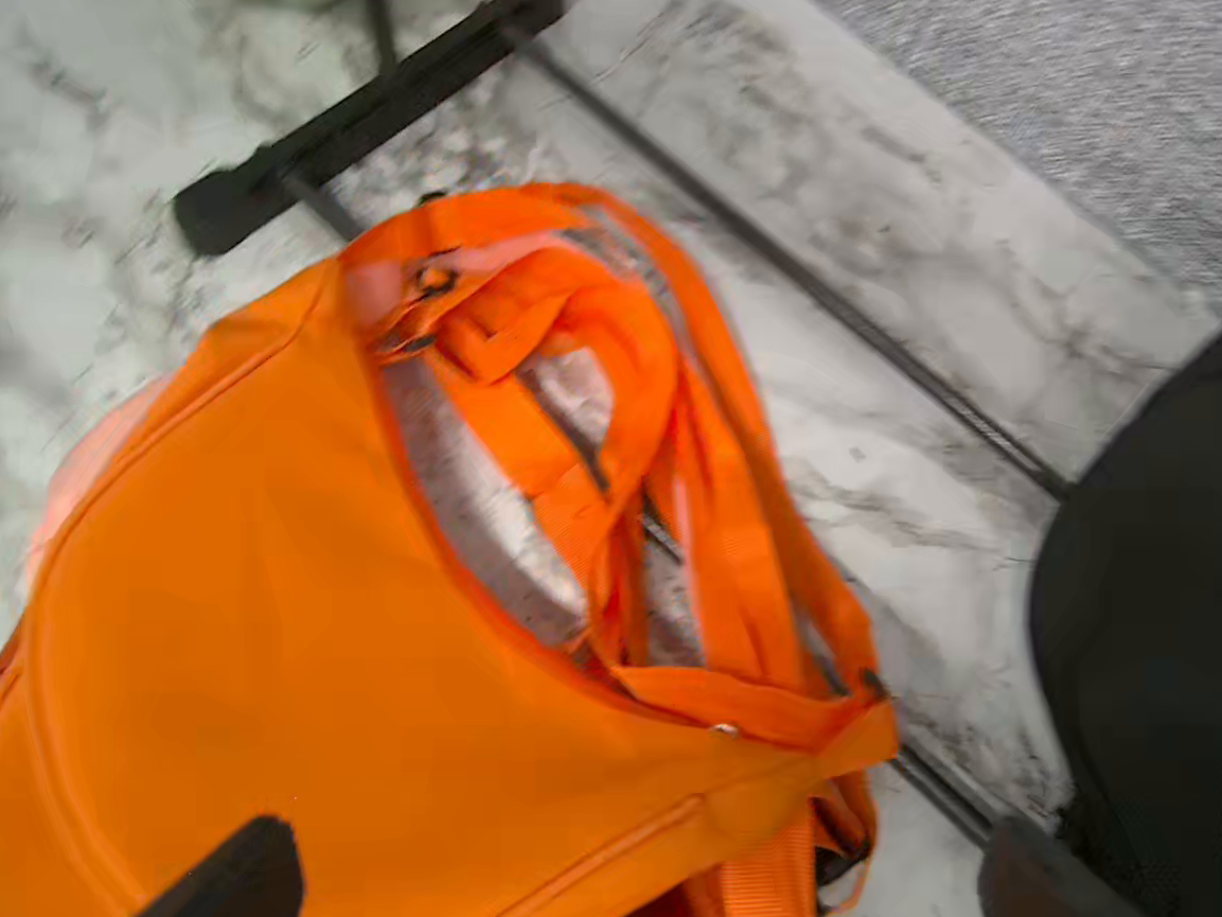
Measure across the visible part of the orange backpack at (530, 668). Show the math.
True size ~ 32.6 cm
Opposite edges: (33, 587), (895, 728)
Size in pixels = sqrt((895 - 33)**2 + (728 - 587)**2) = 873 px
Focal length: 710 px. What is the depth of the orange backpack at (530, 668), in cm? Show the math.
Distance = focal length * true size / size in pixels = 710 * 32.6 / 873 = 26.5 cm
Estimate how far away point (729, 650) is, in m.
0.325
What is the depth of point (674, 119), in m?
0.529
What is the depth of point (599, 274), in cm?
41.0
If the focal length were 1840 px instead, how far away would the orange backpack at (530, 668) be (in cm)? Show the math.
Distance = focal length * true size / size in pixels = 1840 * 32.6 / 873 = 68.7 cm
